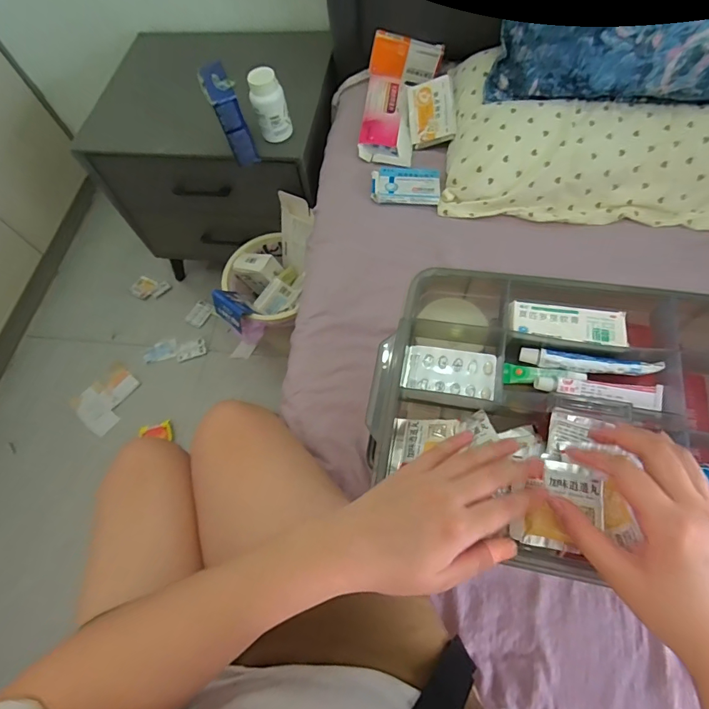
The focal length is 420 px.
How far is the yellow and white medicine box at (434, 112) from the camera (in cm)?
73.3
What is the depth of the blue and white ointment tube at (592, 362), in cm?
39.0
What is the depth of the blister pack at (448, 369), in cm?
41.3
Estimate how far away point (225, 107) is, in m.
0.68
